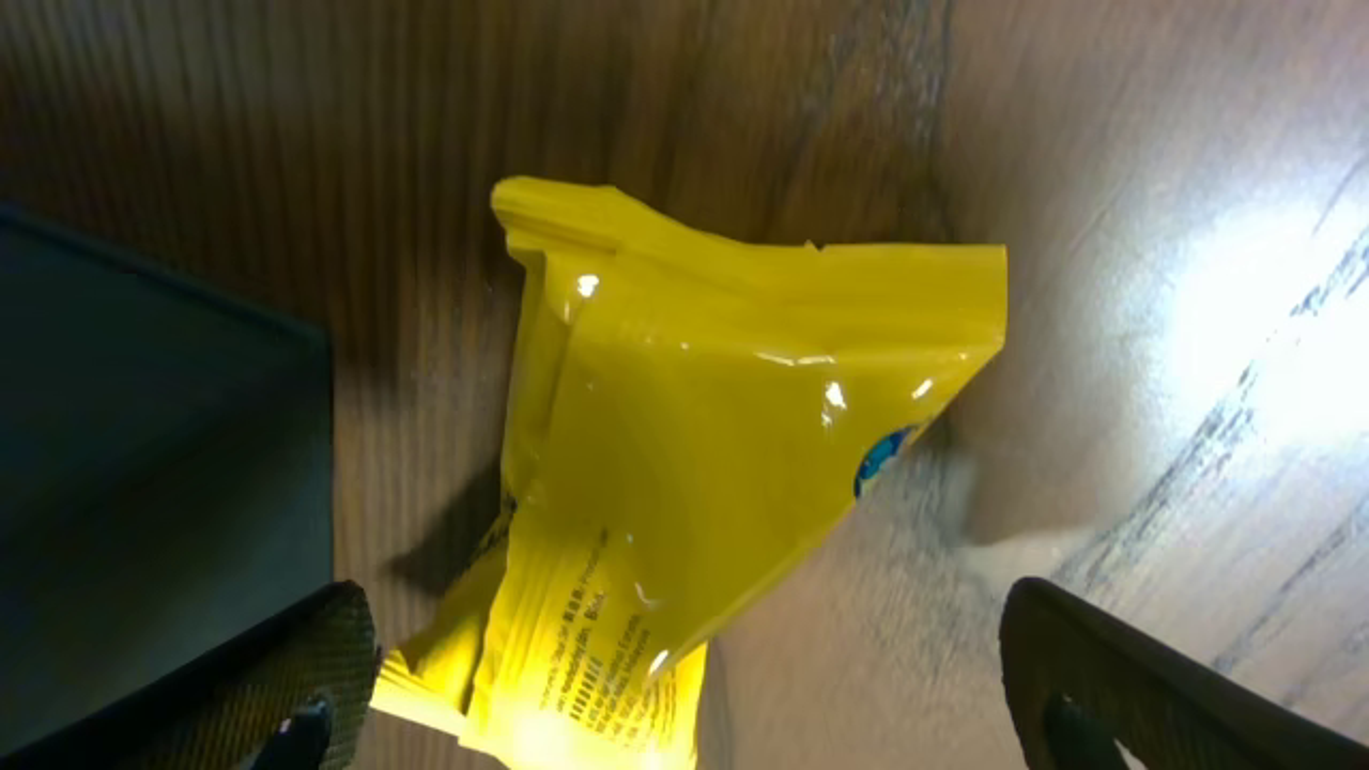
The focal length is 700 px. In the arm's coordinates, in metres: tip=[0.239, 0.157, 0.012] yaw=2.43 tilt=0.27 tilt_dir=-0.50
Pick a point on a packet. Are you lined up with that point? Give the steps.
Packet: at (706, 471)
Going straight down, the gripper lands at: (676, 635)
Offset right in the image ≈ 0.004 m
Offset up in the image ≈ 0.029 m
Image right, in the arm's axes = (cos(yaw), sin(yaw)) = (cos(2.43), sin(2.43)) = (-0.757, 0.653)
Image up, in the arm's axes = (-sin(yaw), cos(yaw)) = (-0.653, -0.757)
Move = offset right × image right + offset up × image up = 0.004 × (-0.757, 0.653) + 0.029 × (-0.653, -0.757) = (-0.022, -0.019) m
Target = tip + move = (0.239, 0.157) + (-0.022, -0.019) = (0.217, 0.138) m
Distance to move = √((-0.022)² + (-0.019)²) = 0.029 m
Lined up (within 0.02 m)? 0.029 ≥ 0.02, so no
